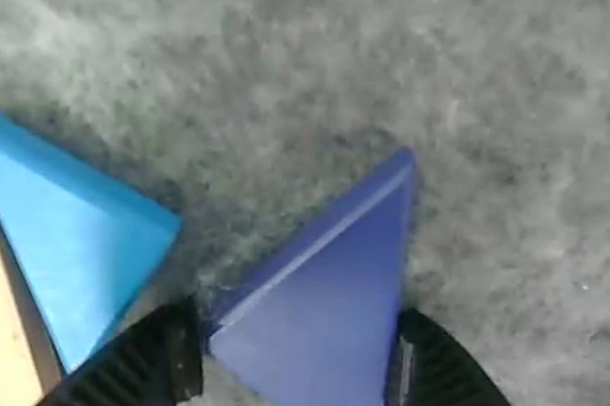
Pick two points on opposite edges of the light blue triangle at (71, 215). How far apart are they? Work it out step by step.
Physical span ~ 2.1 cm
Edge pixels: (7, 245), (130, 188)
Span in the image = sqrt((130 - 7)**2 + (245 - 188)**2) = 136 px
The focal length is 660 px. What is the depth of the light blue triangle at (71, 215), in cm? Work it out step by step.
Distance from the camera = focal length * physical span / span in the image = 660 * 2.1 / 136 = 10.2 cm
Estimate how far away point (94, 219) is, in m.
0.100
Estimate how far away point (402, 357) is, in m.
0.112
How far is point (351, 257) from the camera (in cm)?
10.5
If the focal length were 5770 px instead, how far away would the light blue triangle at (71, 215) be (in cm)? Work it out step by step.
Distance from the camera = focal length * physical span / span in the image = 5770 * 2.1 / 136 = 89.1 cm
